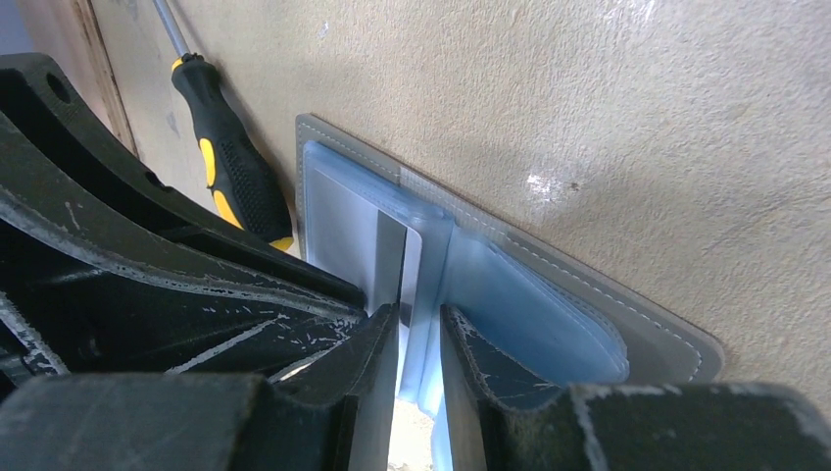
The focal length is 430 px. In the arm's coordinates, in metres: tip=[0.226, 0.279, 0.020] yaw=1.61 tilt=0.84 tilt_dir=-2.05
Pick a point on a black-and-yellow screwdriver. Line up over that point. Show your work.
Black-and-yellow screwdriver: at (249, 200)
Going straight down, the gripper lands at: (420, 315)
Error right in the picture ≈ -0.091 m
Error up in the picture ≈ 0.024 m
Picture right, in the arm's axes = (cos(yaw), sin(yaw)) = (cos(1.61), sin(1.61)) = (-0.039, 0.999)
Picture up, in the arm's axes = (-sin(yaw), cos(yaw)) = (-0.999, -0.039)
Move = error right · picture right + error up · picture up = -0.091 · (-0.039, 0.999) + 0.024 · (-0.999, -0.039) = (-0.020, -0.092) m
New position = tip + move = (0.226, 0.279) + (-0.020, -0.092) = (0.206, 0.187) m
Distance to move = √((-0.020)² + (-0.092)²) = 0.094 m
Lined up to begin with (within 0.02 m)? 0.094 ≥ 0.02, so no
